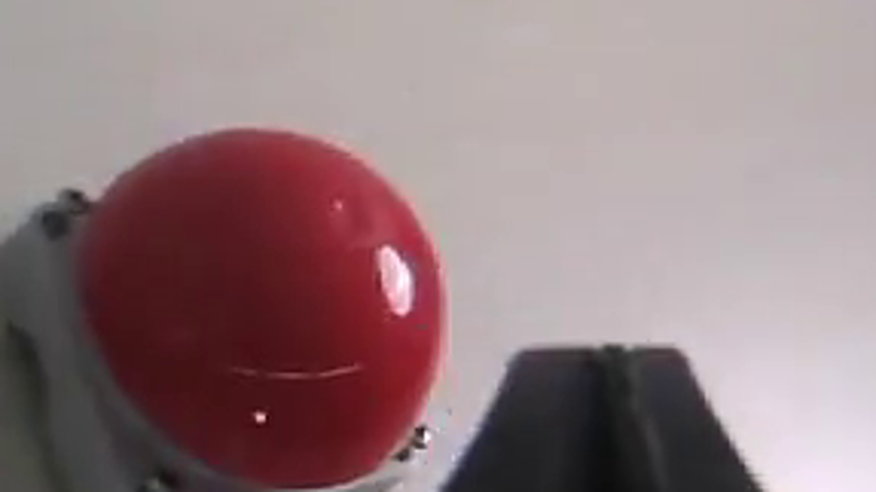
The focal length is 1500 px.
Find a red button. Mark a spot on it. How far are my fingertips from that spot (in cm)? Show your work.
Where the fingertips would meet: pixel (614, 454), depth ≈ 12.0 cm
Red button: pixel (264, 282), depth ≈ 32.8 cm
Ahead = object depth - fingertip depth = 32.8 - 12.0 = 20.8 cm
Right of the fingertips ≈ -7.4 cm
Down from the fingertips ≈ 1.8 cm
Distance = √(ahead² + right² + down²) = √(20.8² + (-7.4)² + 1.8²) = 22.2 cm
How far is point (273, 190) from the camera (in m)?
0.339
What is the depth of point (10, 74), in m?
0.398
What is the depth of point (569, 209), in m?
0.532
